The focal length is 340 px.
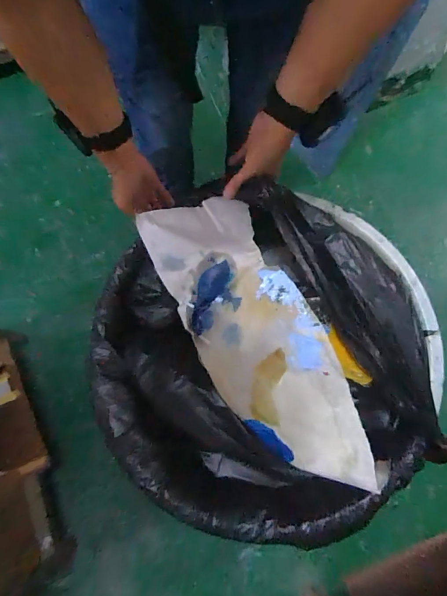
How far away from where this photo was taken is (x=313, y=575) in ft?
2.849

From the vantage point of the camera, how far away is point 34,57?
0.386 metres

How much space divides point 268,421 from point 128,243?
3.169ft

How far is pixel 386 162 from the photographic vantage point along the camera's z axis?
1.273m

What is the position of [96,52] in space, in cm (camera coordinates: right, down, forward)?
(-15.7, -30.2, 41.9)

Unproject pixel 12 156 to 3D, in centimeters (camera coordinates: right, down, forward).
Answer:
(-80.8, -54.2, 130.2)

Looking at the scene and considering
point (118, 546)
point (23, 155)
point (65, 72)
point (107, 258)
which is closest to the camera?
point (65, 72)

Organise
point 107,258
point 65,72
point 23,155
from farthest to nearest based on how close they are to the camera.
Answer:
point 23,155 > point 107,258 > point 65,72

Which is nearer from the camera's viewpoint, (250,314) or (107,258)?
(250,314)

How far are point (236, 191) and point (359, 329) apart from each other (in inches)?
10.46

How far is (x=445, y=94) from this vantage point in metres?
1.354

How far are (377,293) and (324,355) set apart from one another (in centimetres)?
12.2

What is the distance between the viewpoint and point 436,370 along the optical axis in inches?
19.05

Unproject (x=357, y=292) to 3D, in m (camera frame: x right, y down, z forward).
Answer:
(0.181, -0.007, 0.463)

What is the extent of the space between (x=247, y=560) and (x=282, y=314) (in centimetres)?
82.3

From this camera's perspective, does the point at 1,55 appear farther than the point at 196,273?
Yes

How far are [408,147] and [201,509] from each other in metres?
1.405

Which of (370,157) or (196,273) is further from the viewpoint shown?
(370,157)

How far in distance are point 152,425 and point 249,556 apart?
2.277 feet

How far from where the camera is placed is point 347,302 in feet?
1.537

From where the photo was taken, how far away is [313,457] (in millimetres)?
430

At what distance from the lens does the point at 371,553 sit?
89.4 cm

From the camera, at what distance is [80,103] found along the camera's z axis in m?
0.434
